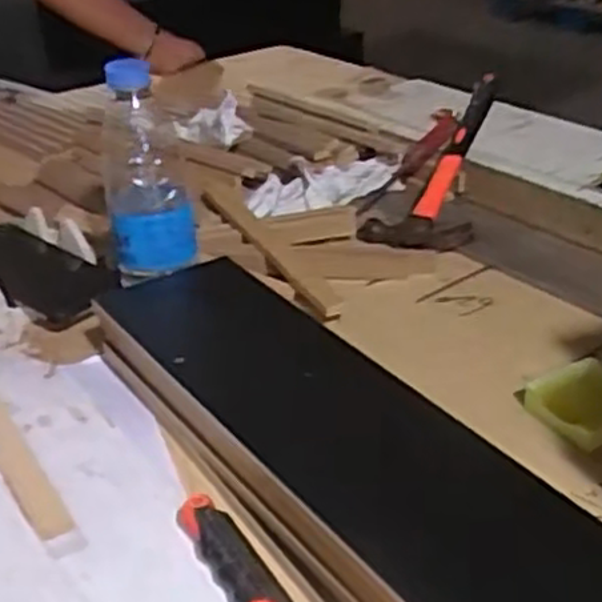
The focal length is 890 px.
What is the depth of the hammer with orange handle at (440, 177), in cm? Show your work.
Opposite edges: (496, 76), (361, 240)
Real size ≈ 22.2 cm
Size in pixels = sqrt((496 - 361)^2 + (240 - 76)^2) = 212 px
Depth = focal length * real size / size in pixels = 890 * 22.2 / 212 = 93.2 cm
